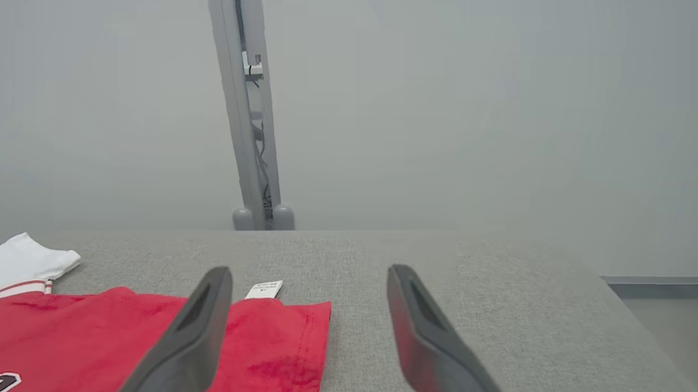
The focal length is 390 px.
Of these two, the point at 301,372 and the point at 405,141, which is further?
the point at 405,141

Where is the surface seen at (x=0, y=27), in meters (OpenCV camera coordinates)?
(-0.529, -0.261, 0.550)

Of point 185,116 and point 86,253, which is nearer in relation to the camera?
point 86,253

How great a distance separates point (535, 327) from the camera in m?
0.301

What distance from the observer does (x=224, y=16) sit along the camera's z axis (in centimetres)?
57.5

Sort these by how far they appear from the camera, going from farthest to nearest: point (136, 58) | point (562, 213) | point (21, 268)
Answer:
1. point (562, 213)
2. point (136, 58)
3. point (21, 268)

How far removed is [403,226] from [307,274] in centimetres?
43.1

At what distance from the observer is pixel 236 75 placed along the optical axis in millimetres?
613

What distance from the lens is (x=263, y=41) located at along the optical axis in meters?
0.598

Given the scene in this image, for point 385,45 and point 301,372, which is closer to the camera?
point 301,372

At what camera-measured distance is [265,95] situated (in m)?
0.633

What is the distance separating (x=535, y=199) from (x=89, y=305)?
704 millimetres

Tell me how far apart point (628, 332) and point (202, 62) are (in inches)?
24.10

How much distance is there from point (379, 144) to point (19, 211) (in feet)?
2.321

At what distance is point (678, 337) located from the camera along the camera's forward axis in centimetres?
74.2

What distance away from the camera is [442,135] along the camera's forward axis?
671 millimetres

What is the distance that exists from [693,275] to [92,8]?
1.176 m

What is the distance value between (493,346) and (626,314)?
14.2cm

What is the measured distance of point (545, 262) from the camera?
0.391 m

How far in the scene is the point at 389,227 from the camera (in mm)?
751

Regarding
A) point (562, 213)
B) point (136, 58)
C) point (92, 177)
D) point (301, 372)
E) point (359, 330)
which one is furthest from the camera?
point (562, 213)

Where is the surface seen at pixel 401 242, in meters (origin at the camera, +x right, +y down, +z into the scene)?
(0.054, 0.049, 0.407)

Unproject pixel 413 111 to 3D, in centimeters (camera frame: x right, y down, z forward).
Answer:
(10.0, -13.3, 65.2)
